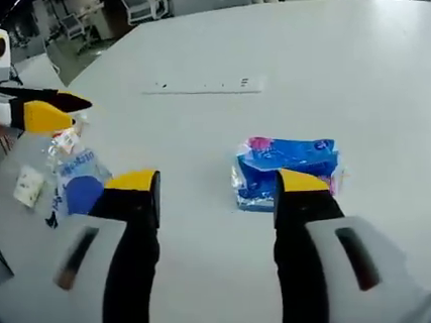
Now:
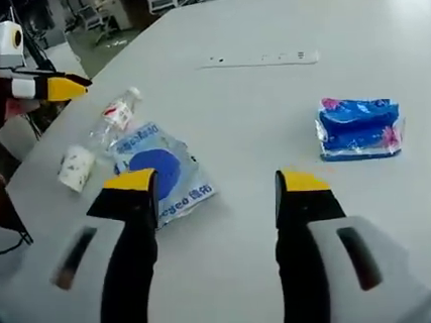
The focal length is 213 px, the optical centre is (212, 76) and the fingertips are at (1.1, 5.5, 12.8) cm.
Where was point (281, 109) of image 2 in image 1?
[208, 146]
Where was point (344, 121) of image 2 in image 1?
[266, 169]
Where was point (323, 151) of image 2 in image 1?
[238, 200]
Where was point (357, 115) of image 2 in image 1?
[284, 162]
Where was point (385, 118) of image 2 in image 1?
[319, 167]
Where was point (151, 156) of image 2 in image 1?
[84, 182]
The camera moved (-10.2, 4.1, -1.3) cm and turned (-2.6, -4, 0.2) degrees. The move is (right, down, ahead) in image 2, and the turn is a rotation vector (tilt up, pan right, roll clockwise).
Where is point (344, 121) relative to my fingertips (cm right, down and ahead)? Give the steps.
Match in image 1: (266, 169)
Lens distortion: too large to triangulate
Depth ~ 25.5 cm
Right of the camera ~ 18.7 cm
Down from the camera ~ 6.5 cm
From the fingertips = (right, down, depth) - fingertips = (18.7, 6.5, 25.5) - (1.1, 5.5, 12.8) = (17.6, 1.0, 12.7) cm
If I closed now, would that point be between the fingertips? no
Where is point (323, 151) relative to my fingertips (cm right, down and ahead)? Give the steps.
Match in image 1: (238, 200)
Lens distortion: too large to triangulate
Depth ~ 25.0 cm
Right of the camera ~ 15.2 cm
Down from the camera ~ 10.4 cm
From the fingertips = (right, down, depth) - fingertips = (15.2, 10.4, 25.0) - (1.1, 5.5, 12.8) = (14.1, 4.9, 12.2) cm
If I closed now, would that point be between the fingertips? no
